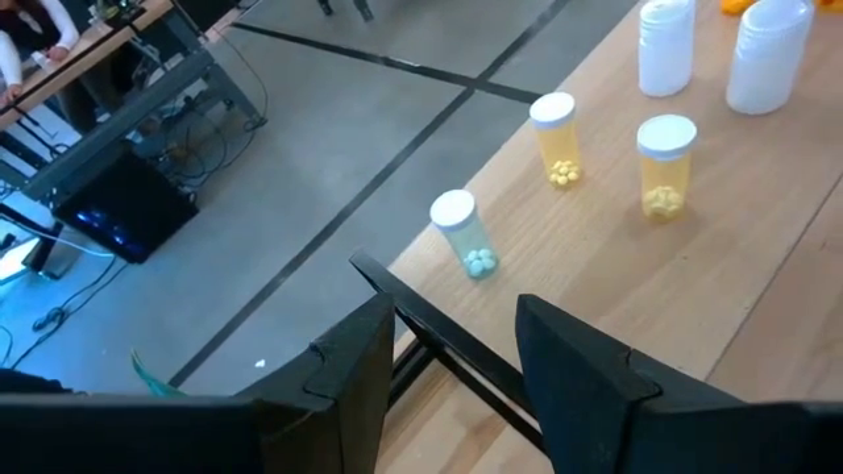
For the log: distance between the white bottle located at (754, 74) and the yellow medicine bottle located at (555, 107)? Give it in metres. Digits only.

0.121

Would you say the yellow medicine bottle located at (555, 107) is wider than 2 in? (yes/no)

No

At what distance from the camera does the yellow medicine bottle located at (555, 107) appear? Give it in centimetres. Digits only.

25.6

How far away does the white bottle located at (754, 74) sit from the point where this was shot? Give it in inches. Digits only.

10.0

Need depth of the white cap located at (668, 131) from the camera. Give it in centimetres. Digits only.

21.4

